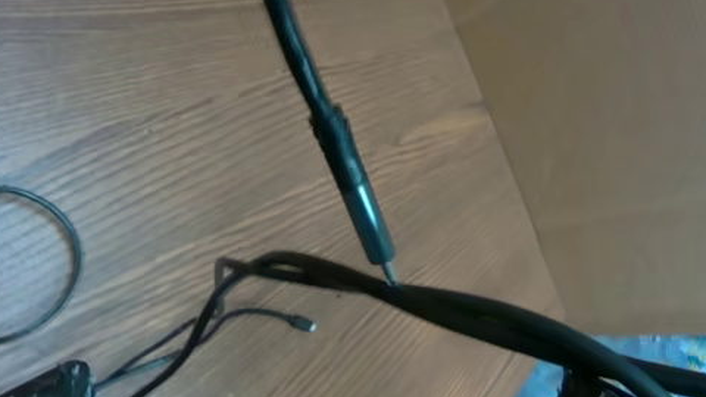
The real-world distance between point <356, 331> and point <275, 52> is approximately thirty-three centimetres.
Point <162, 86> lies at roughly forty-four centimetres from the camera.
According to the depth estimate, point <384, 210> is sixty-one centimetres from the camera.
